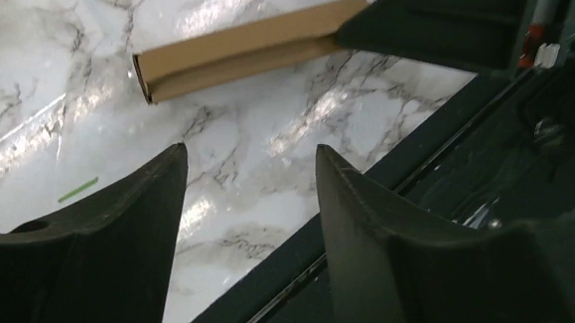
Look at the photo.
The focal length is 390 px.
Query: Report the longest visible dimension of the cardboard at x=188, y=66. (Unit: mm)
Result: 107mm.
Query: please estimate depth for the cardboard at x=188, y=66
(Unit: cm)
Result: 18.6cm.
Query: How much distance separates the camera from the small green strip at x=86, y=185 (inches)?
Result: 10.2in.
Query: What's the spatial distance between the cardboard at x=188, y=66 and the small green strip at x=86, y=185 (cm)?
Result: 13.2cm.
